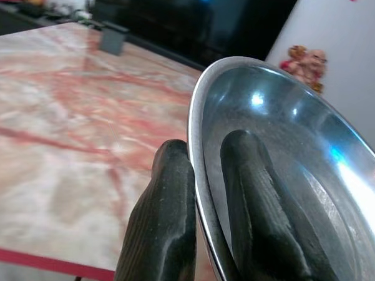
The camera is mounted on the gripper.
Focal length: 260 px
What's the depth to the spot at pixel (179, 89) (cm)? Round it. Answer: It's about 71 centimeters away.
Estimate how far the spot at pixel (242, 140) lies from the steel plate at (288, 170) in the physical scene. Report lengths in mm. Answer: 107 millimeters or so.
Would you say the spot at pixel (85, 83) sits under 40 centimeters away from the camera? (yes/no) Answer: no
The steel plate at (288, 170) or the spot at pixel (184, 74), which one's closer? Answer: It's the steel plate at (288, 170).
